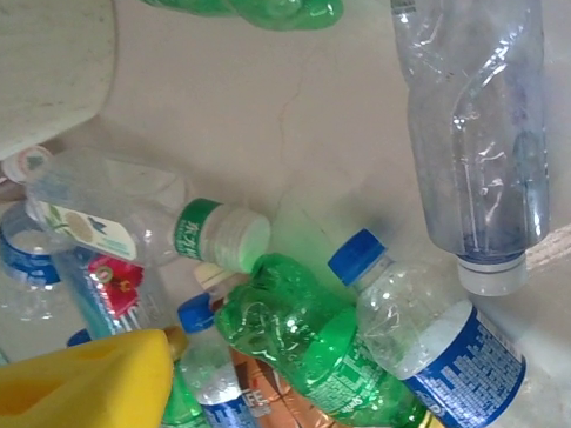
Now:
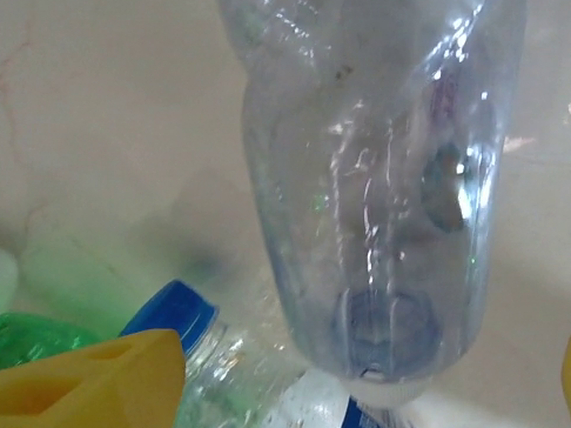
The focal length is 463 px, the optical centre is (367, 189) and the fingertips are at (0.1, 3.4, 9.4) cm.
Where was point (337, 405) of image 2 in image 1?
[463, 310]
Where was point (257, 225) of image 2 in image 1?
[416, 192]
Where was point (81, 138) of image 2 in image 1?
[317, 145]
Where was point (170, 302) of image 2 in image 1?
[358, 240]
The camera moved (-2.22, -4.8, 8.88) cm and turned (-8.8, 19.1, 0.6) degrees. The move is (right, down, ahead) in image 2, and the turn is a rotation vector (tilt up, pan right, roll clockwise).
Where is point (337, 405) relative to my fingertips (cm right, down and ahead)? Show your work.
Match in image 1: (463, 310)
Lens distortion: small
Corrected for the turn = (463, 310) rotated by (8.8, -19.1, -0.6) degrees = (307, 235)
Shift in y = 235 - 405 = -170 px
Pixels from centre = 235 - 189 = 46 px
Depth = (focal length * move down - pixels from centre * move ahead) / shift = (463 * (-4.8) - 46 * 8.88) / (-170) = (-2222.4 - 408.48) / (-170) = -2630.88 / (-170) = 15.5 cm
Right of the camera = (x - centre x) * depth / focal length = (337 - 367) * 15.5 / 463 = -1.0 cm
Down from the camera = (y - centre y) * depth / focal length = (405 - 189) * 15.5 / 463 = 7.2 cm
Offset = (right, down, depth) - fingertips = (-1.0, 7.2, 15.5) - (0.1, 3.4, 9.4) = (-1.1, 3.8, 6.1) cm
Between the fingers? no
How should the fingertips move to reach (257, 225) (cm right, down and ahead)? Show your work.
Match in image 1: (416, 192)
Lens distortion: small
Corrected for the turn = (416, 192) rotated by (8.8, -19.1, -0.6) degrees = (259, 119)
Shift in y = 119 - 225 = -106 px
Pixels from centre = 119 - 189 = -70 px
Depth = (focal length * move down - pixels from centre * move ahead) / shift = (463 * (-4.8) - (-70) * 8.88) / (-106) = (-2222.4 - (-621.6)) / (-106) = -1600.8 / (-106) = 15.1 cm
Right of the camera = (x - centre x) * depth / focal length = (257 - 367) * 15.1 / 463 = -3.6 cm
Down from the camera = (y - centre y) * depth / focal length = (225 - 189) * 15.1 / 463 = 1.2 cm
Offset = (right, down, depth) - fingertips = (-3.6, 1.2, 15.1) - (0.1, 3.4, 9.4) = (-3.7, -2.2, 5.7) cm
Between the fingers? no
